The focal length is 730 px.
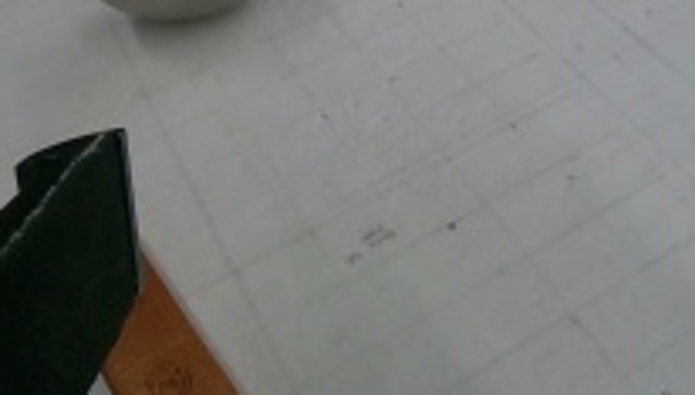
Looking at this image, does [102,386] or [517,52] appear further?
[517,52]

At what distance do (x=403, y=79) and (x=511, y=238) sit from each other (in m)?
0.067

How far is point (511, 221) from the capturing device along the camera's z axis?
207 mm

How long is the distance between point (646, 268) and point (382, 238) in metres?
0.071

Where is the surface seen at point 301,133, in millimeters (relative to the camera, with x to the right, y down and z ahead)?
(-14, -21, 233)

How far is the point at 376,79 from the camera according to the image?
0.241m

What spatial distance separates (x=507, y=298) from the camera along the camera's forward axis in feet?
0.640

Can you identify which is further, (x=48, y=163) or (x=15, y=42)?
(x=15, y=42)

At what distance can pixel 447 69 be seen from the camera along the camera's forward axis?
240mm

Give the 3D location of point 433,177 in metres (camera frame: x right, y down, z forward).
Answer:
(0.026, -0.006, 0.218)

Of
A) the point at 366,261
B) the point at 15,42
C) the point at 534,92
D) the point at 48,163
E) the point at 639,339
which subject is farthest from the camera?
the point at 15,42

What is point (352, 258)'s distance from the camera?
0.679 feet

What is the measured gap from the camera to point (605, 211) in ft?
0.675

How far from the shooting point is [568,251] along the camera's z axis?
0.657 feet

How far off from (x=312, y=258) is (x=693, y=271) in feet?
0.335

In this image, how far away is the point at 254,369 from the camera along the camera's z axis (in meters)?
0.192

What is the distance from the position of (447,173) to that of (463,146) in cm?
1.1

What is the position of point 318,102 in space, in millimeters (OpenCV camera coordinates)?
(-9, -31, 239)

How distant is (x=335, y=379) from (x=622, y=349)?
7.2 centimetres

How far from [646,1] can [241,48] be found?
14.2 centimetres

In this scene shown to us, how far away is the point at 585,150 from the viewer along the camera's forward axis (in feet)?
0.714

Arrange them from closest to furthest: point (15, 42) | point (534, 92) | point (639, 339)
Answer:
point (639, 339), point (534, 92), point (15, 42)
